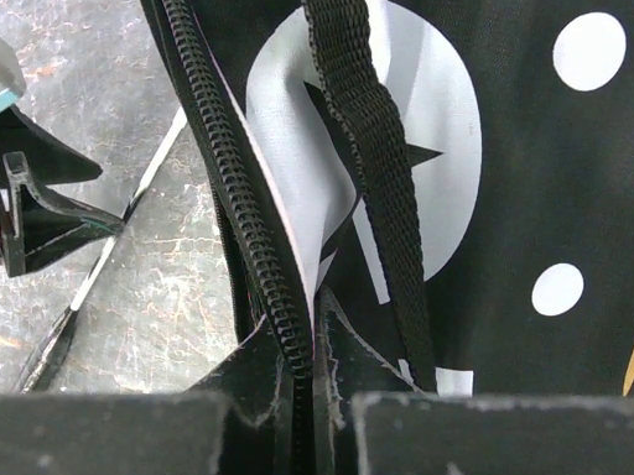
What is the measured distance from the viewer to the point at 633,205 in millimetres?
204

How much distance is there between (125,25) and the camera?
44.7cm

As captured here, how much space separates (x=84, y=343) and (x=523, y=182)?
1.287 ft

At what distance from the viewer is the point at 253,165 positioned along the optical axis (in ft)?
0.34

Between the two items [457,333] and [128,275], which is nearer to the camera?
[457,333]

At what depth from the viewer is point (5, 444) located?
0.03 meters

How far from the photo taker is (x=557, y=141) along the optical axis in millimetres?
203

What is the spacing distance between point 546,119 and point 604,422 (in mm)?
190

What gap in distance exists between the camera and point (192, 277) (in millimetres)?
391

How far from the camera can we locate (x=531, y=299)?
0.21 m

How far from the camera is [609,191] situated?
0.670 ft

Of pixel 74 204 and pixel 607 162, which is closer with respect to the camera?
pixel 607 162

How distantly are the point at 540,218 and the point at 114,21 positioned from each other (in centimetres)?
40.0

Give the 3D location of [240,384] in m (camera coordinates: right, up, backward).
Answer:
(-0.012, -0.022, -0.081)

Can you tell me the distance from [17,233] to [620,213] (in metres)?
0.33

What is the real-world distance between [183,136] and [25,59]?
251 mm

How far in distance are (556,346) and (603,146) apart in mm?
81

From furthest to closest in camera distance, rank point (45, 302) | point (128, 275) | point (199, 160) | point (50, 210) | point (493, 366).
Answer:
1. point (45, 302)
2. point (128, 275)
3. point (199, 160)
4. point (50, 210)
5. point (493, 366)

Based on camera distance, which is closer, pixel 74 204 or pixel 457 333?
pixel 457 333

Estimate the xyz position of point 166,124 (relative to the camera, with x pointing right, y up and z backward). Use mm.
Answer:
(-117, 88, -414)

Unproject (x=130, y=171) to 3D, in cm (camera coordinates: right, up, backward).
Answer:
(-15.2, 5.4, -43.4)

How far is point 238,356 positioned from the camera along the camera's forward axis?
0.309 ft

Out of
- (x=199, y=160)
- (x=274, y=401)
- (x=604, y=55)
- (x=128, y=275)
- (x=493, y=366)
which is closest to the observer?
(x=274, y=401)
